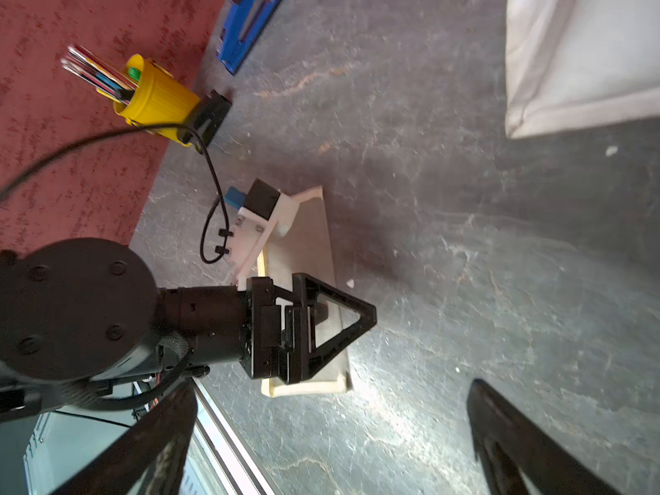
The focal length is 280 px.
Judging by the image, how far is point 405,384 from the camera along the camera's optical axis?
10.47 inches

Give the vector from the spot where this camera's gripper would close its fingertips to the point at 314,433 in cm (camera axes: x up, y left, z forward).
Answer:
(-14.0, 1.6, 21.0)

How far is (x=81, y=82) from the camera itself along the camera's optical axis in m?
0.482

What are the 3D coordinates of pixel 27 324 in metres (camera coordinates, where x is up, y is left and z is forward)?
(-0.028, 0.118, 0.106)

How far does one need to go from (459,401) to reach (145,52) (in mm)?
735

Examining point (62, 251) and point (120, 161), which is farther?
point (120, 161)

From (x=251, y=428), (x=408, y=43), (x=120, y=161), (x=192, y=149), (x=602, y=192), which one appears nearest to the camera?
(x=602, y=192)

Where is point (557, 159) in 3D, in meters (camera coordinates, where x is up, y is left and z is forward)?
(0.068, -0.188, 0.230)

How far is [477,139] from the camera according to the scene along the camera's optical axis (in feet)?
0.867

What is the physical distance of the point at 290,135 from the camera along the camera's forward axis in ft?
1.284

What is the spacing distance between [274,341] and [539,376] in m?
0.204

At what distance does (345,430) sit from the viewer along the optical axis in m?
0.289

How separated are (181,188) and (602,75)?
56.9 cm

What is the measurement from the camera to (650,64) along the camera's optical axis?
16.3cm

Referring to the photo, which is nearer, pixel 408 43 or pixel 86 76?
pixel 408 43

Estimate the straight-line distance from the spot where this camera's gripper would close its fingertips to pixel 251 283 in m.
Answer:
0.115

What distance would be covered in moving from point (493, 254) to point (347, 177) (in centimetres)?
17.2

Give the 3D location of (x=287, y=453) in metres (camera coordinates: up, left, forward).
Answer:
(-0.219, 0.049, 0.320)

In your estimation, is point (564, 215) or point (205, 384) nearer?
point (564, 215)

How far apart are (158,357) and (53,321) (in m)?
0.080

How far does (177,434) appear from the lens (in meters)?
0.084

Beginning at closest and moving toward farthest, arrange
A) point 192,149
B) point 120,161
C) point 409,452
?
point 409,452, point 192,149, point 120,161

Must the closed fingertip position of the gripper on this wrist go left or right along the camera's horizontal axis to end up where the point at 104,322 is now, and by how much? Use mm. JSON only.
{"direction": "left", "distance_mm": 95}

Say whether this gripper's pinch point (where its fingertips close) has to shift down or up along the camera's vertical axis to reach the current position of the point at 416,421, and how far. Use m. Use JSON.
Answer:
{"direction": "down", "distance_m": 0.099}

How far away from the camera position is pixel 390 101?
12.53 inches

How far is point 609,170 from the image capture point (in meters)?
0.213

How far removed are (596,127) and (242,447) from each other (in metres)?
0.477
